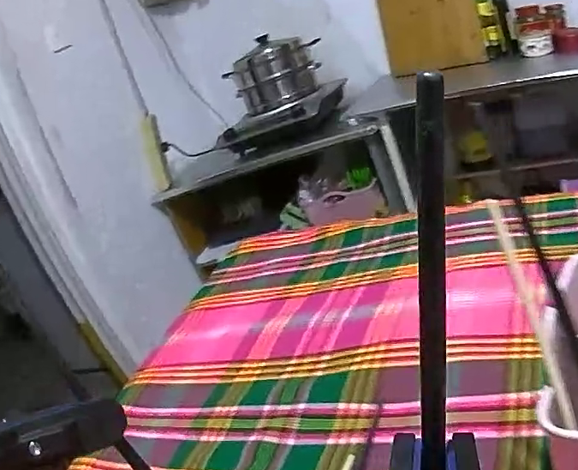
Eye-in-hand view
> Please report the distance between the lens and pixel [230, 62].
185.9cm
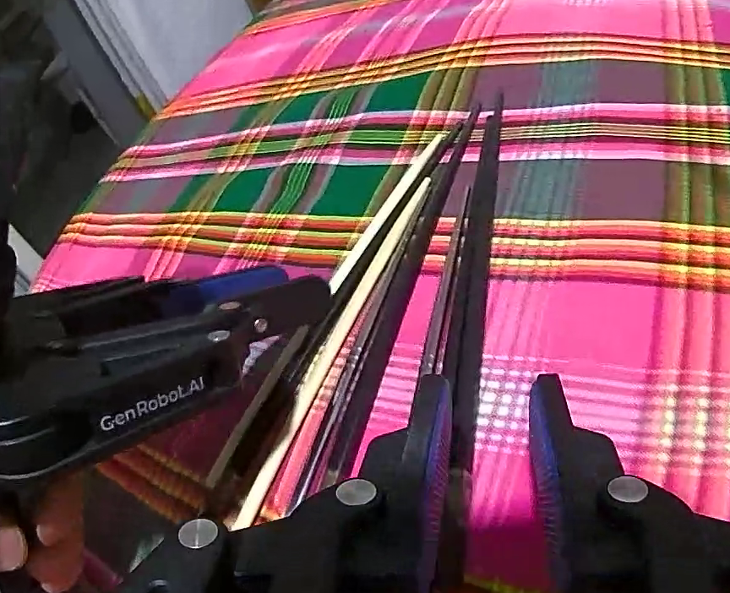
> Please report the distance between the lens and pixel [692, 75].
20.6cm
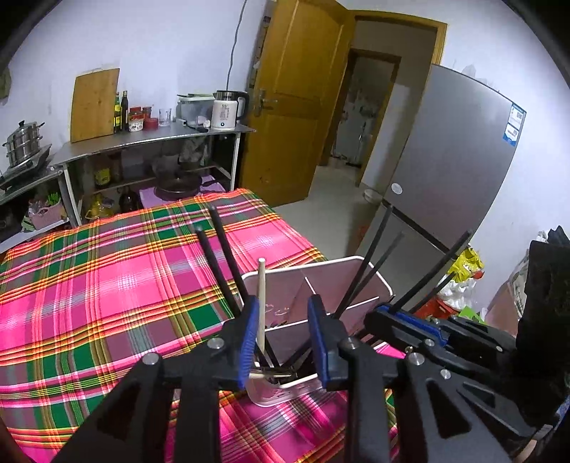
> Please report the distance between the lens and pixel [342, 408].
21.6cm
